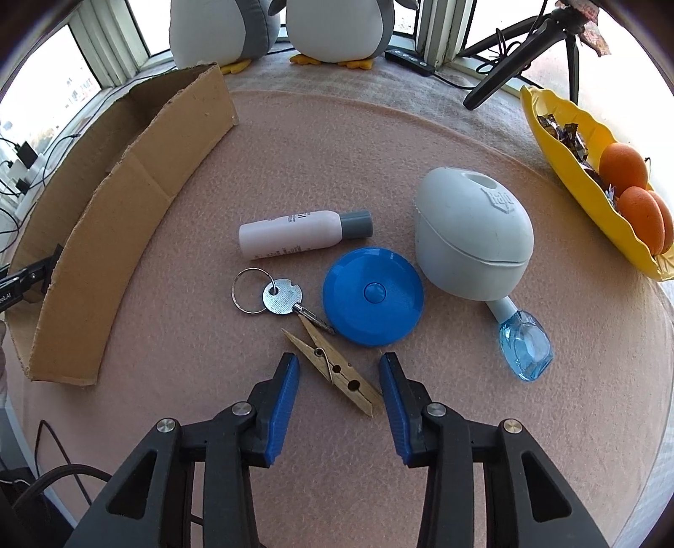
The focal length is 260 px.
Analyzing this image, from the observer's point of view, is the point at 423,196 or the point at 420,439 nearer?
the point at 420,439

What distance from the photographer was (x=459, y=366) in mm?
123

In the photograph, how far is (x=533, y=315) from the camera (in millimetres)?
118

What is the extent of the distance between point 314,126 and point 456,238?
156 millimetres

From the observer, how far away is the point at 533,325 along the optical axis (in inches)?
4.42

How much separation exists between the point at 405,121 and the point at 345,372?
19.9 centimetres

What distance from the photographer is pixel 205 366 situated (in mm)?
126

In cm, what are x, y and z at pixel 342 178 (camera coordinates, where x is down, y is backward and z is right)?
(-7.5, -15.9, 0.3)

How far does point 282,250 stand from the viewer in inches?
5.22

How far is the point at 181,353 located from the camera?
5.04 inches

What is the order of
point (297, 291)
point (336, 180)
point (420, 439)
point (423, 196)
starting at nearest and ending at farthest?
point (420, 439) < point (423, 196) < point (297, 291) < point (336, 180)

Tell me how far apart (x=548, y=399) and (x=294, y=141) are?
0.828 ft

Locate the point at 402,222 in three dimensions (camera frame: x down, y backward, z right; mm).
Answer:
(-42, -148, 38)

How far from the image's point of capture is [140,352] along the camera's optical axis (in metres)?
0.13

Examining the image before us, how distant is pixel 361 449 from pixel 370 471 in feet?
0.05

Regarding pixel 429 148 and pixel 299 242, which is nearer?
pixel 299 242

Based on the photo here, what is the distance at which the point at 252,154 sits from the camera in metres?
0.17

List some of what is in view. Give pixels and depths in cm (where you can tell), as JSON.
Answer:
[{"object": "blue round tape measure", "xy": [372, 295], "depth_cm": 12.2}, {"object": "black tripod", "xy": [526, 56]}, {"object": "white bottle", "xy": [295, 233], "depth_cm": 12.9}, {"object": "box", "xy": [127, 202], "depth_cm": 11.2}, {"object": "yellow dish", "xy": [589, 176]}, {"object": "blue clear bottle", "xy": [524, 347]}]
